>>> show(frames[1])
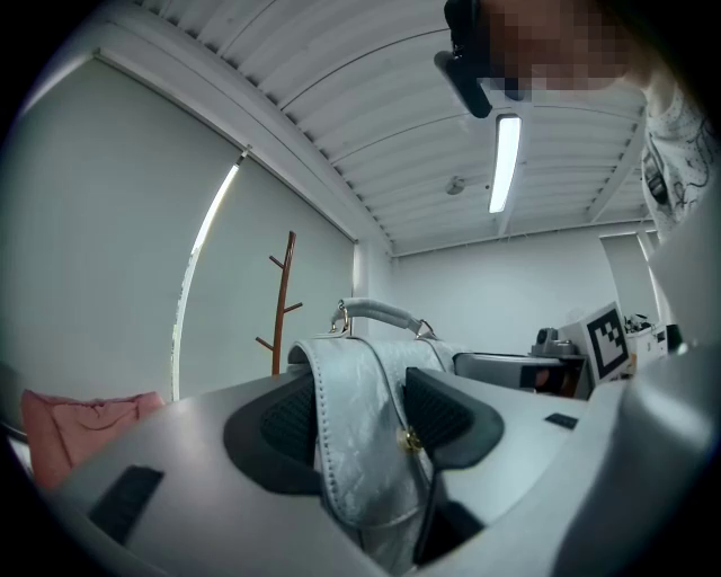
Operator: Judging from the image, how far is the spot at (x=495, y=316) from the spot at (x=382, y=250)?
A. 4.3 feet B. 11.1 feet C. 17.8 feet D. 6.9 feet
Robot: D. 6.9 feet
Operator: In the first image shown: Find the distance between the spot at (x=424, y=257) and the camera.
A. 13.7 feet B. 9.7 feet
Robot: B. 9.7 feet
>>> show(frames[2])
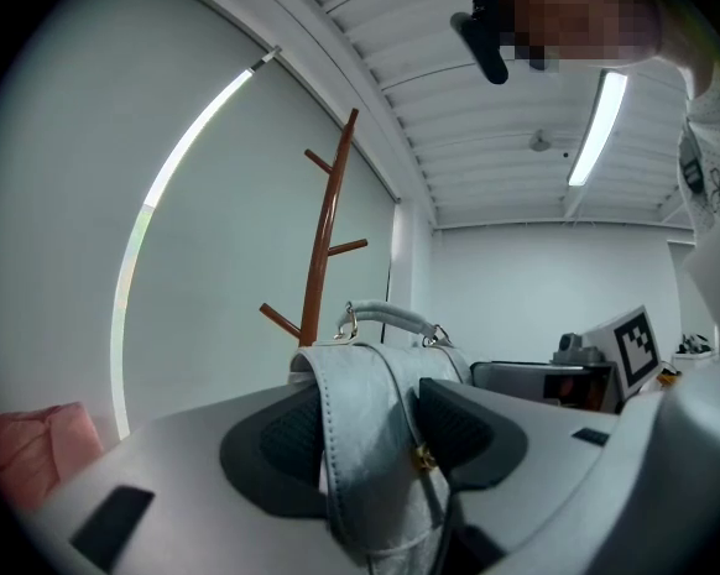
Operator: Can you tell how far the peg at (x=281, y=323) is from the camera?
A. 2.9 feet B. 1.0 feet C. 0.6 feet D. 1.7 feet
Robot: B. 1.0 feet
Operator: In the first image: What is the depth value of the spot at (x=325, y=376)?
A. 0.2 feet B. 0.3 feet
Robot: B. 0.3 feet
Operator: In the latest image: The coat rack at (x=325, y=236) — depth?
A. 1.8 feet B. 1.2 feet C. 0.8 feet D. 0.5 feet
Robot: B. 1.2 feet
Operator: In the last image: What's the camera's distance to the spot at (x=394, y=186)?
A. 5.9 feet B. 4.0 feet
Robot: A. 5.9 feet
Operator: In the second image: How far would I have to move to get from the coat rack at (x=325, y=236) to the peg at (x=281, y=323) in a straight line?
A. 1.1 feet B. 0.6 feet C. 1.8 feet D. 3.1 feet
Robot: B. 0.6 feet
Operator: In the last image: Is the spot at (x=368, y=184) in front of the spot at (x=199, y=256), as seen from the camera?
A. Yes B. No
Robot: B. No
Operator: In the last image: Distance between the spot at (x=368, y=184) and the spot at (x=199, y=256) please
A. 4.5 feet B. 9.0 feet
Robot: A. 4.5 feet
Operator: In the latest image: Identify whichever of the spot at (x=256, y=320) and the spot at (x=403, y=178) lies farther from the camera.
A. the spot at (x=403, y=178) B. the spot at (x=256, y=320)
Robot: A. the spot at (x=403, y=178)
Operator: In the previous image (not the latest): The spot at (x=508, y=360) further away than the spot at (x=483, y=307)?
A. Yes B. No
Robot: B. No
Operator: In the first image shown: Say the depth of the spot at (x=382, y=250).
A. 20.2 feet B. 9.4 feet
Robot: B. 9.4 feet
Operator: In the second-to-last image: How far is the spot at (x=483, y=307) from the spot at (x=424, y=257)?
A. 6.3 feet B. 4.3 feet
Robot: B. 4.3 feet
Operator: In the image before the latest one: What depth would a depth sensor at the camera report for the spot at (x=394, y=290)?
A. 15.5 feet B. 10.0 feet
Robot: B. 10.0 feet
